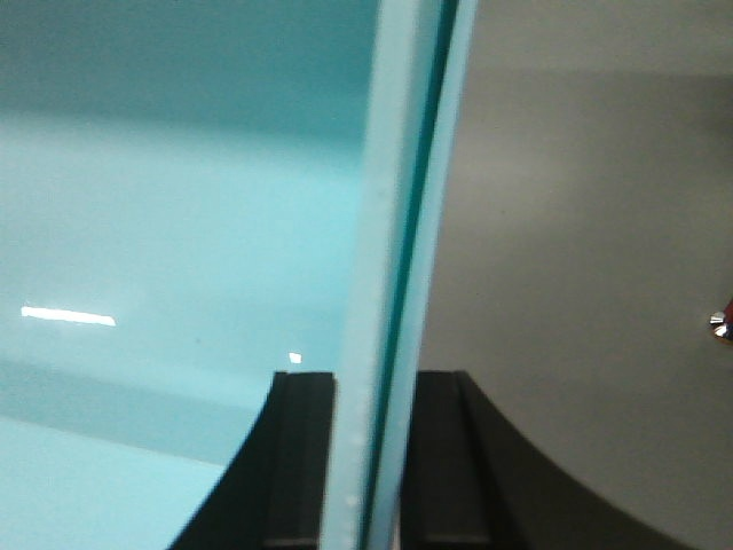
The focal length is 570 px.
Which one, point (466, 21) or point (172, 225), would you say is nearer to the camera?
point (466, 21)

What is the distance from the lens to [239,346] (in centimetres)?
23.1

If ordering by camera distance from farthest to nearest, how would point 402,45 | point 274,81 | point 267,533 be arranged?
1. point 274,81
2. point 402,45
3. point 267,533

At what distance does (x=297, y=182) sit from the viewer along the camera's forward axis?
22.9 centimetres

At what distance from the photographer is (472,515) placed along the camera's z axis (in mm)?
75

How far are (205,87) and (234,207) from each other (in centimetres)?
4.8

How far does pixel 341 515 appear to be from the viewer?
85 mm

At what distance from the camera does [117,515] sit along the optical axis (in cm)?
22.1

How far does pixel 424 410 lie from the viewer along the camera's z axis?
0.315 ft

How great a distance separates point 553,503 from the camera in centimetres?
7.3

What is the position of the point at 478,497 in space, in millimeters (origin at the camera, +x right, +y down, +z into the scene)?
(15, 32, 76)

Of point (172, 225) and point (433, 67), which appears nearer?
point (433, 67)

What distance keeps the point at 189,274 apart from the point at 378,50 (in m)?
0.162

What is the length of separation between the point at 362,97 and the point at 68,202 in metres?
0.125

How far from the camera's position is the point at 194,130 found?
0.224m

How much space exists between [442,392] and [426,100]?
0.176 ft

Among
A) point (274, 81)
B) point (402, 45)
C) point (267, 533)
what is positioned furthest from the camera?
point (274, 81)

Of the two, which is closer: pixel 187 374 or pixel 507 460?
pixel 507 460

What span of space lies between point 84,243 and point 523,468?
0.205m

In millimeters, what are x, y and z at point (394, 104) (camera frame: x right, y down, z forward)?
(5, -25, 92)

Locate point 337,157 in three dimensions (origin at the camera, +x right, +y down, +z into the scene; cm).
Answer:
(-1.1, -4.0, 23.0)

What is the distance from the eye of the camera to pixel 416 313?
10.2 centimetres
